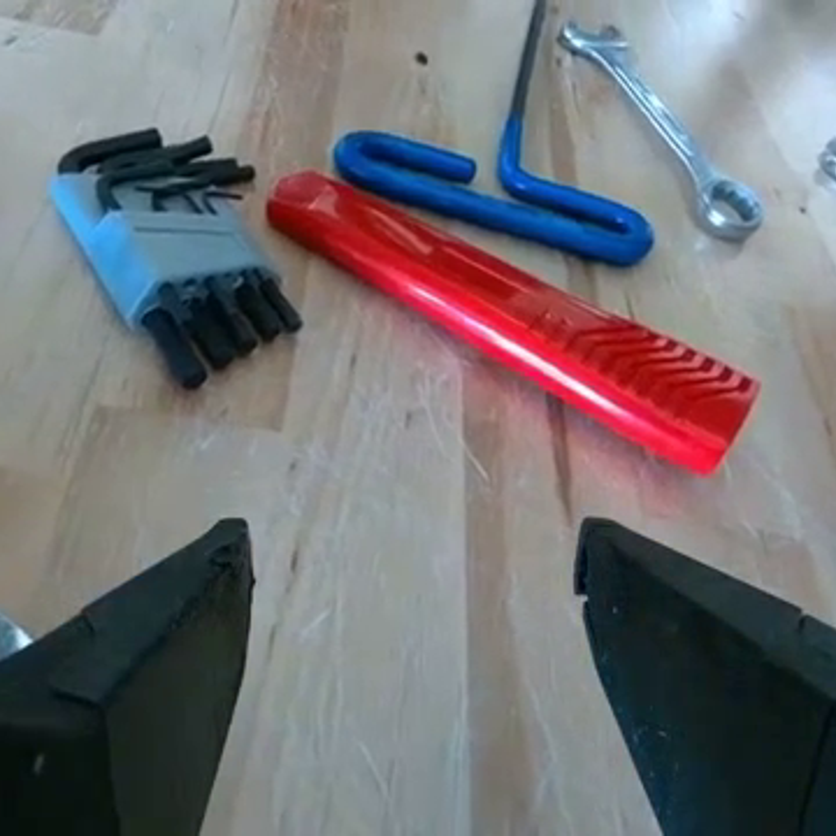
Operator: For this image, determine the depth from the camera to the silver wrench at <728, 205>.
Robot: 25.8 centimeters
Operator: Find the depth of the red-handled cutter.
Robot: 18.5 centimeters
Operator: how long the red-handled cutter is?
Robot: 13.8 centimeters
